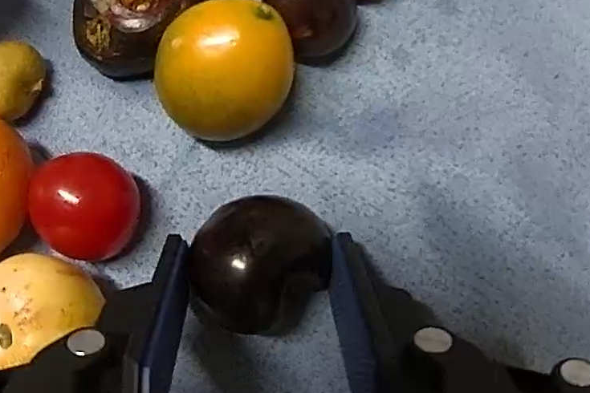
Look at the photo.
**Question:** Let me know whether the dark plum exceeds 1.8 cm in width.
Options: No | Yes
**Answer:** Yes

**Question:** Is the red tomato nearer the camera than the brown mottled fruit at [136, 11], or is it the reverse?
Options: the red tomato | the brown mottled fruit
**Answer:** the red tomato

**Question:** Please tell me whether the dark plum or the blue tablecloth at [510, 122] is farther from the camera.
Options: the dark plum | the blue tablecloth
**Answer:** the blue tablecloth

**Question:** Estimate the camera's range to the pale yellow fruit at [32, 310].
Options: 10.0 cm | 35.1 cm | 18.8 cm | 65.7 cm
**Answer:** 10.0 cm

**Question:** Camera-to-big yellow-orange fruit at [225, 67] range?
Options: 25.6 cm | 54.7 cm | 117.1 cm | 11.9 cm
**Answer:** 11.9 cm

